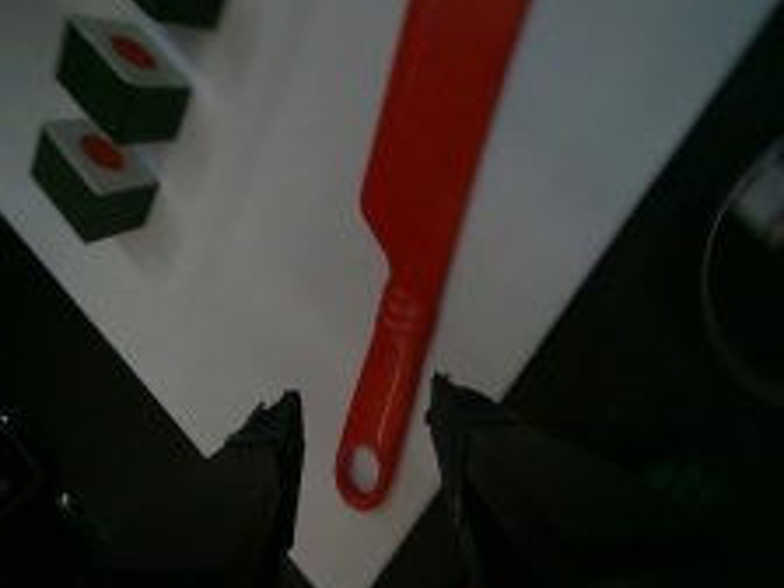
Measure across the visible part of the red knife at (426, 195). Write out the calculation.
True size ≈ 3.9 cm
Opposite edges: (364, 177), (465, 207)
Size in the image = √((465 - 364)² + (207 - 177)²) = 105 px
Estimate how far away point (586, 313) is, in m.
0.187
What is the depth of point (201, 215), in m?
0.247
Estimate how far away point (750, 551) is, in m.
0.179
